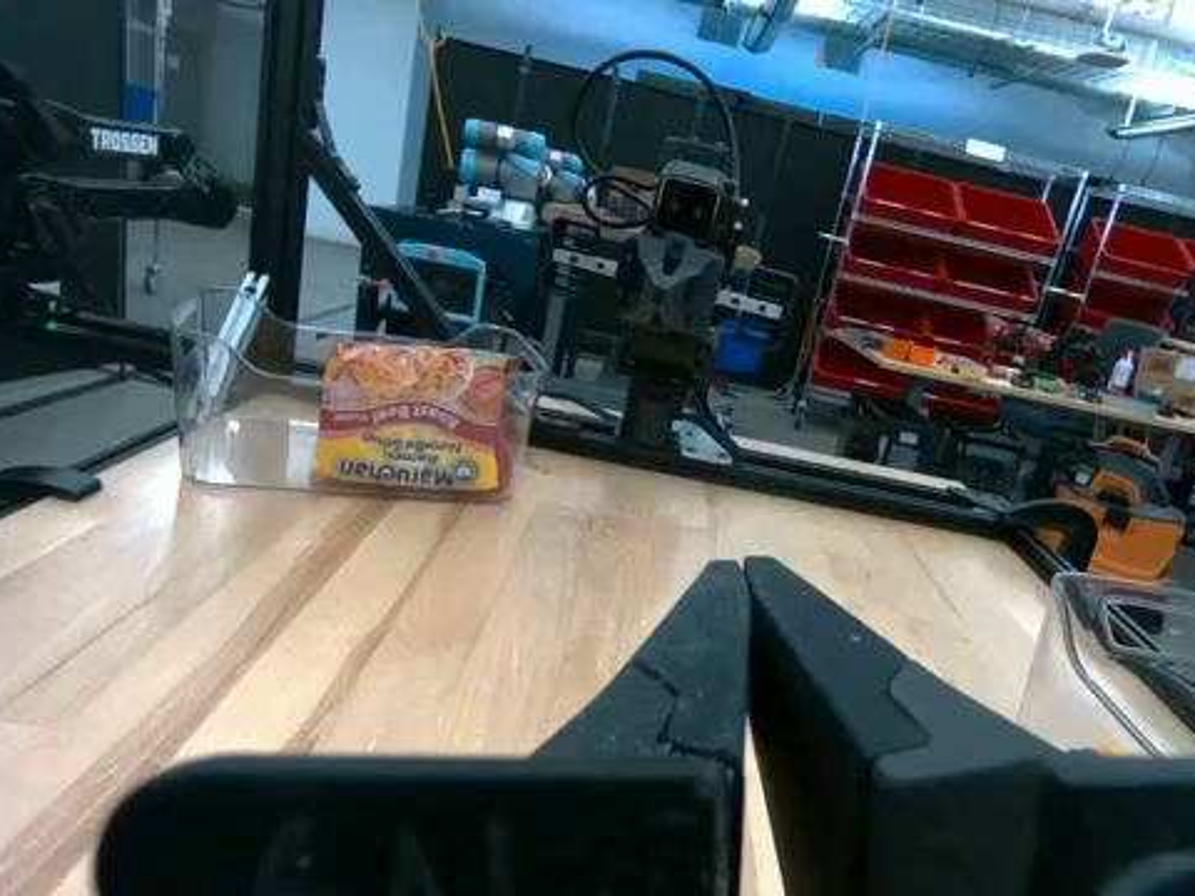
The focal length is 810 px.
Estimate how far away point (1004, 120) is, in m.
4.722
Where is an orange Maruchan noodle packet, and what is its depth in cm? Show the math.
Location: (414, 396)
Endpoints: (322, 410), (503, 425)
Size in the image = √((503 − 322)² + (425 − 410)²) = 182 px
Real size ≈ 12.0 cm
Distance from the camera = focal length × real size / size in the image = 810 × 12.0 / 182 = 53.4 cm
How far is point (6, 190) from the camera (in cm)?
64.7
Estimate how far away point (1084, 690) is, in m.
0.376
